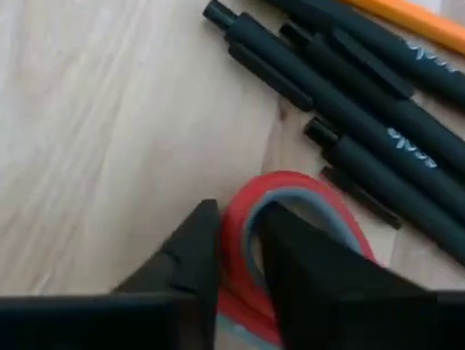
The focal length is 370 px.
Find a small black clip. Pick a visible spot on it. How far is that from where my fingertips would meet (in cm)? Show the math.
Where the fingertips would meet: pixel (236, 212), depth ≈ 11.0 cm
Small black clip: pixel (343, 41), depth ≈ 11.0 cm
Ahead = object depth - fingertip depth = 11.0 - 11.0 = 0.0 cm
Right of the fingertips ≈ 3.2 cm
Down from the fingertips ≈ -5.0 cm
Total distance = √(ahead² + right² + down²) = √(0.0² + 3.2² + (-5.0)²) = 5.9 cm
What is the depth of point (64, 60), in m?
0.107
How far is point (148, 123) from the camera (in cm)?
10.9
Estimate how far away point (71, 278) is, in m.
0.103
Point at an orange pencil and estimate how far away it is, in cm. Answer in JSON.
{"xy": [373, 0], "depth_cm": 11.7}
